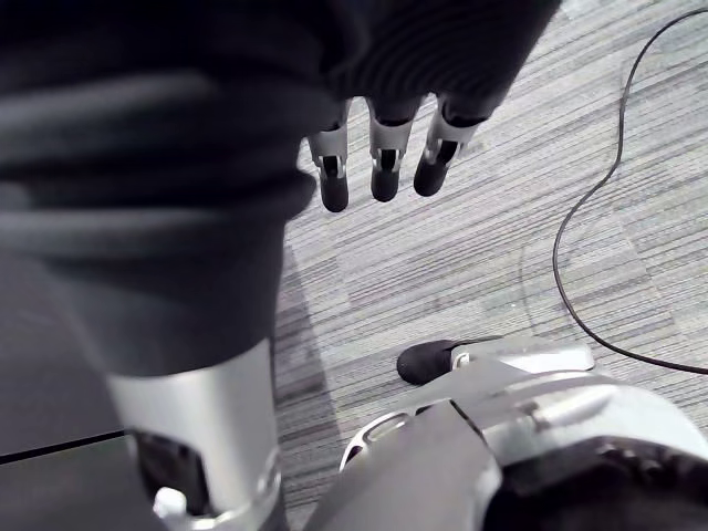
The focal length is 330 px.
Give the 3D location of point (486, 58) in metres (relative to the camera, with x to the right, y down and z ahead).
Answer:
(0.029, -0.046, 0.070)

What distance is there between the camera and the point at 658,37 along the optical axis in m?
0.555

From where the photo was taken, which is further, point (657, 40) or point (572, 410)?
point (657, 40)

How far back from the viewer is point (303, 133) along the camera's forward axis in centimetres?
6.0

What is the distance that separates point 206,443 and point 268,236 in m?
0.043

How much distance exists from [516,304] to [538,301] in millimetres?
33

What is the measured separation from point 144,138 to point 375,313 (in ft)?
2.069

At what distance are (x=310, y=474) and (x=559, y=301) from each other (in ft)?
1.803

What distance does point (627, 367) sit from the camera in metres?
0.490

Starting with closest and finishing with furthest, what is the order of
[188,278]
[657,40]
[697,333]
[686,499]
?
[188,278] < [686,499] < [697,333] < [657,40]

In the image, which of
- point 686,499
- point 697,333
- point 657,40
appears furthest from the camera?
point 657,40

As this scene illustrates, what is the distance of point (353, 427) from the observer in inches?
25.08

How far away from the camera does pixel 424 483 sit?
0.329 ft

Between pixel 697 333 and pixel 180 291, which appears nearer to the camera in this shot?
pixel 180 291

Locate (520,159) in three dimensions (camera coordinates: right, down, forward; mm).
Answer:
(320, -214, 609)

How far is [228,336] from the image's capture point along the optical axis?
62 millimetres

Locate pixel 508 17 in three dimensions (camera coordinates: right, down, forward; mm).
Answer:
(30, -47, 60)

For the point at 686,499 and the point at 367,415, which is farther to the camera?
the point at 367,415

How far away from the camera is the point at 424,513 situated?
9.2 cm

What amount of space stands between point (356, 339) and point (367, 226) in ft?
0.775

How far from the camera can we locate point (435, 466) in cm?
10.6

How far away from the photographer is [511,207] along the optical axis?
1.967ft

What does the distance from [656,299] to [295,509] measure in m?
0.714
